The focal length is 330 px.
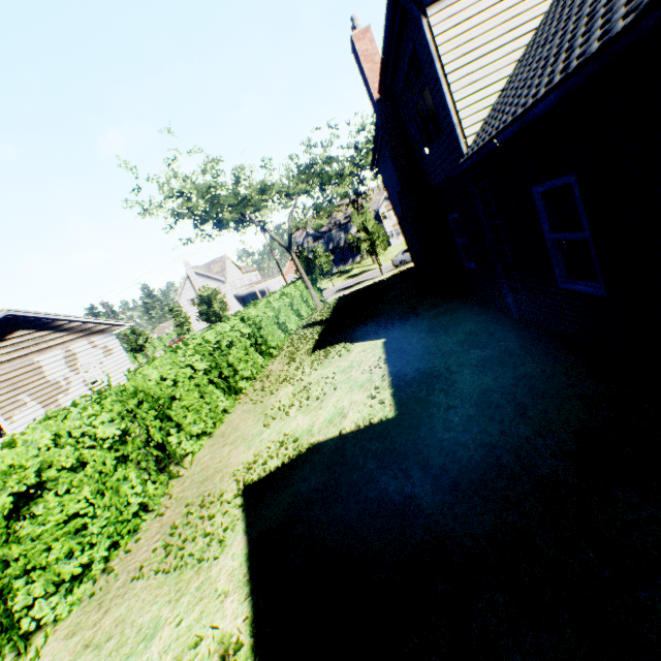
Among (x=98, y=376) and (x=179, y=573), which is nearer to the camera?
(x=179, y=573)

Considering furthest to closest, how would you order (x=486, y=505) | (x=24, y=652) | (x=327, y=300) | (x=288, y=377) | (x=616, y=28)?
1. (x=327, y=300)
2. (x=288, y=377)
3. (x=24, y=652)
4. (x=486, y=505)
5. (x=616, y=28)

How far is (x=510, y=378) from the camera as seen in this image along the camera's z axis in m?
5.15

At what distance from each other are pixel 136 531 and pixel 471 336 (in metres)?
7.44

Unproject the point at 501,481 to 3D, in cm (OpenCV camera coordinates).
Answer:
(181, 160, 350)

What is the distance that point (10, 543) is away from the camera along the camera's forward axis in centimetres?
431

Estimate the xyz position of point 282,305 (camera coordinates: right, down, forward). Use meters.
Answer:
(-2.76, -1.46, 19.02)

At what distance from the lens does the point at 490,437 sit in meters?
4.19

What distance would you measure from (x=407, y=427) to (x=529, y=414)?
1.74 meters

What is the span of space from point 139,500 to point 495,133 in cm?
825

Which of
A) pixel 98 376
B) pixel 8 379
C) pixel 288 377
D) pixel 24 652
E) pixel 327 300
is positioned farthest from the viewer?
pixel 98 376

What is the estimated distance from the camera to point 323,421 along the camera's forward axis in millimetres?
6711

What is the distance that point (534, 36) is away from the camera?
5684mm

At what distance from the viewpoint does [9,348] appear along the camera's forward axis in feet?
45.5

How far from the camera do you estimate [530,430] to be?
396 cm

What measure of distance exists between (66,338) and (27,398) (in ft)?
11.8

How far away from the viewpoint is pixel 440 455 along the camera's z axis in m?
4.34

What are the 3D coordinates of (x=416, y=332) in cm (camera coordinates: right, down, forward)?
(243, 4, 930)

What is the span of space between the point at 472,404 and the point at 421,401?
0.99 meters

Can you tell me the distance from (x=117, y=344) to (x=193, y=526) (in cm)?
1745

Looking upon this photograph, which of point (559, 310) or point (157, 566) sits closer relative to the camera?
point (157, 566)

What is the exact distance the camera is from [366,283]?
111ft
